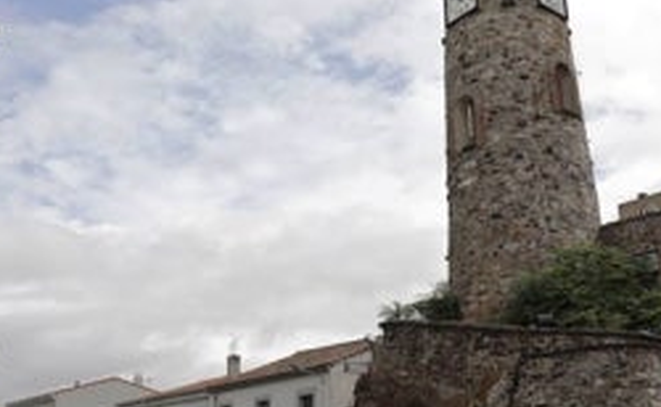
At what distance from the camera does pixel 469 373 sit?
2003cm

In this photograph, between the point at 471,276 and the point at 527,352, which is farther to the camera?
the point at 471,276

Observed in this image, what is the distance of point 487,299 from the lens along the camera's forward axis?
23107 mm

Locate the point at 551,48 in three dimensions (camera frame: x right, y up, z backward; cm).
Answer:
(642, 447, -2489)

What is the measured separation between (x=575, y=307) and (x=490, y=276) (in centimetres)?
309

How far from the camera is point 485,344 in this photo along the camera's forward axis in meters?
19.9

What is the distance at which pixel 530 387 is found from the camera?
1879 cm

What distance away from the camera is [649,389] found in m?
17.8

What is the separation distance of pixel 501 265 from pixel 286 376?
34.4 ft

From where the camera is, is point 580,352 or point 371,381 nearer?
point 580,352

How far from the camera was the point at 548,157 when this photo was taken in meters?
23.6

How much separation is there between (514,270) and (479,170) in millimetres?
3062

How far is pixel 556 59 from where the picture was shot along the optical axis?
24.9 meters

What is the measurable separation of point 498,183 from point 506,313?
373 centimetres

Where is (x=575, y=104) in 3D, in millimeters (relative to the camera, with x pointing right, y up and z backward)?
(7067, 2846, -24820)

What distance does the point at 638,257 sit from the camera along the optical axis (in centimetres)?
2256

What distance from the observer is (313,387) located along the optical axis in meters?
29.8

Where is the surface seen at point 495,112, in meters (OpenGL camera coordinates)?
(4.67, 2.56, -24.39)

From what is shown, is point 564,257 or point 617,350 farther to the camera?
point 564,257

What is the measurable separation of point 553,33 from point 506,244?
263 inches

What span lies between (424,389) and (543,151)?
7304mm
